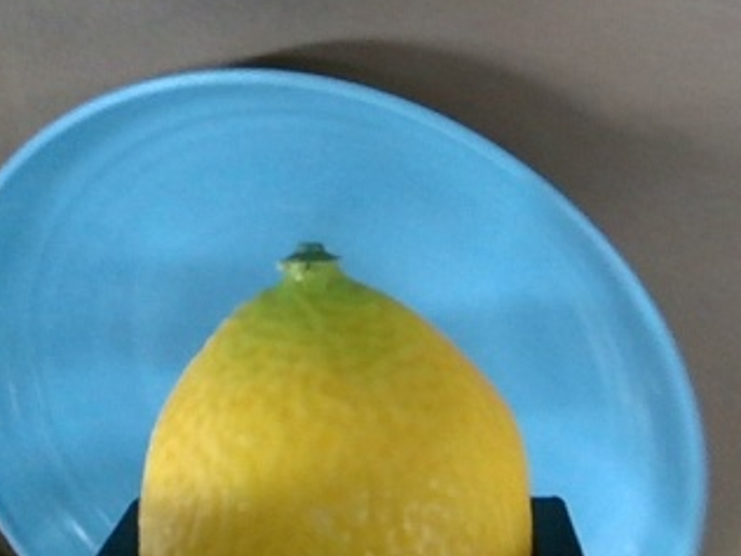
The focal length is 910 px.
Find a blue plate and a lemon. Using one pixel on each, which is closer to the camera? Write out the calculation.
Blue plate: pixel (151, 209), depth: about 23.3 cm
Lemon: pixel (338, 536), depth: about 12.1 cm
Comparison: 12.1 < 23.3
Answer: lemon
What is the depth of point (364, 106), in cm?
20.0
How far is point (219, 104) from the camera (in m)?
0.210
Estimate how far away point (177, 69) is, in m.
0.228
